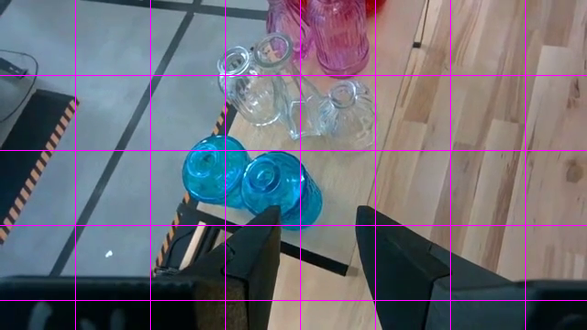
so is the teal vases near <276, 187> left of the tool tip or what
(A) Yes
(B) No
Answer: (A) Yes
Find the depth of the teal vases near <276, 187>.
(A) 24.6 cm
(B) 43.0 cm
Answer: (A) 24.6 cm
